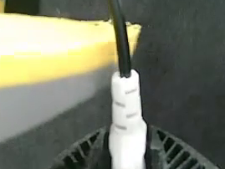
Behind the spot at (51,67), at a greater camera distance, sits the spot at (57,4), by 16.2 centimetres.
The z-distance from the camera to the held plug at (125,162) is 12.1 centimetres.
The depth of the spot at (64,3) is 25.4 centimetres.
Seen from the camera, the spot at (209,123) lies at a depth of 20.5 centimetres.
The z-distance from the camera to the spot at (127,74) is 11.5 centimetres.
